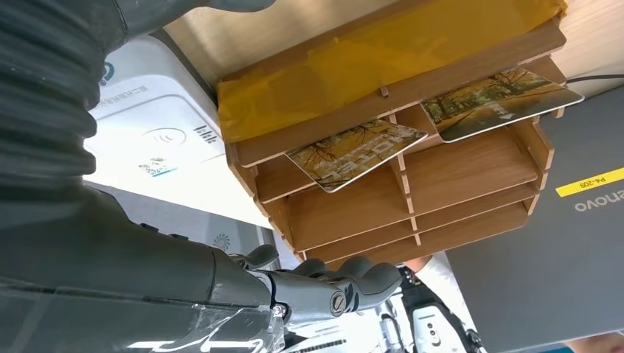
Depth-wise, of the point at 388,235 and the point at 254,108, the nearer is the point at 254,108.
